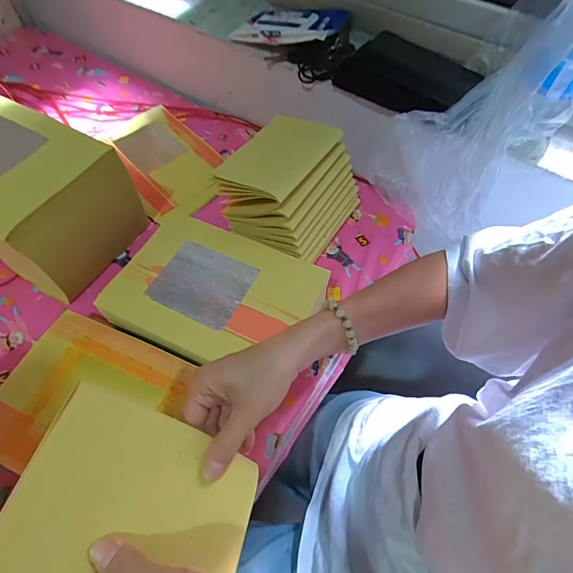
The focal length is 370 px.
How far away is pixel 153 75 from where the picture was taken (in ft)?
2.571

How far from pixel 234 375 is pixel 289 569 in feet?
1.216

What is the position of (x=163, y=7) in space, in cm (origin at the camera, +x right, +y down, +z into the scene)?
(-22.5, -51.3, 68.7)

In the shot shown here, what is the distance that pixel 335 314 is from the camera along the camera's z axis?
0.336 meters

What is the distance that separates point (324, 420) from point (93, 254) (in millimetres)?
415

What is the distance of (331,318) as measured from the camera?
0.333m

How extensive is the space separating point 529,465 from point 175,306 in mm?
349

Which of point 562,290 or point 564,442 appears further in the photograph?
point 562,290

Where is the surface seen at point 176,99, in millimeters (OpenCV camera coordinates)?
(-219, -372, 741)

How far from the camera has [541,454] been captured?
21.1cm

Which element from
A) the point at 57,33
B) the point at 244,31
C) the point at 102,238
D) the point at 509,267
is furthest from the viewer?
the point at 57,33

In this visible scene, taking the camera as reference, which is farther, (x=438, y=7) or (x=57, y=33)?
(x=57, y=33)

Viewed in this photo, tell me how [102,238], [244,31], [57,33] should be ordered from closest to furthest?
[102,238], [244,31], [57,33]

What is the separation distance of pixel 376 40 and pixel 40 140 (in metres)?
0.488

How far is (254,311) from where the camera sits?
42.3 cm

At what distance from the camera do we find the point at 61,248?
0.446m

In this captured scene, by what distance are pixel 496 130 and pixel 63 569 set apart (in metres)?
0.563

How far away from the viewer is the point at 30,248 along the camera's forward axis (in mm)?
410

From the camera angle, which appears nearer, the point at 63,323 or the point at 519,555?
the point at 519,555

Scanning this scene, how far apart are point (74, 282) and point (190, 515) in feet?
1.106

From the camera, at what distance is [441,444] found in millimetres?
374

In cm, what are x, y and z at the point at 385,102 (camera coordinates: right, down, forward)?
(13.7, -25.5, 51.7)

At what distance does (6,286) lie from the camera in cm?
51.2
